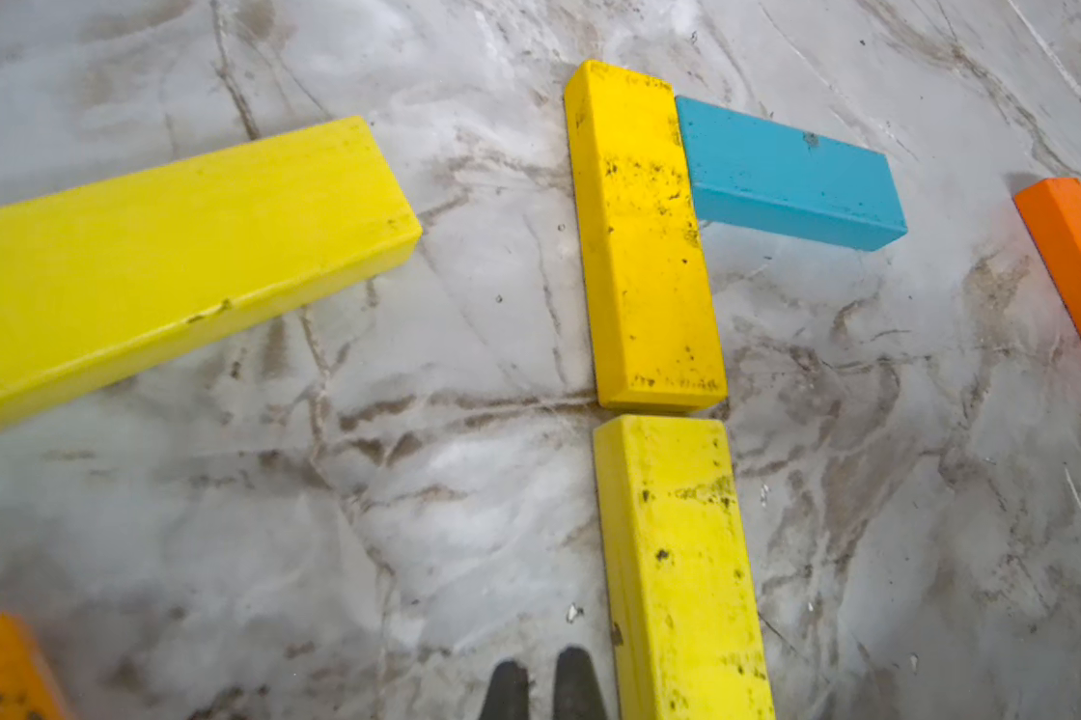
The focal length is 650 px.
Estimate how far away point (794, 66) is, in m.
0.248
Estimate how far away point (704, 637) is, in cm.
13.4
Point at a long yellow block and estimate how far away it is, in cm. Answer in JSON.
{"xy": [641, 248], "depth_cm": 16.4}
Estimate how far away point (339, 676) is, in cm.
11.8
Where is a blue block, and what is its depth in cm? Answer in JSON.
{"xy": [783, 180], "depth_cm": 19.6}
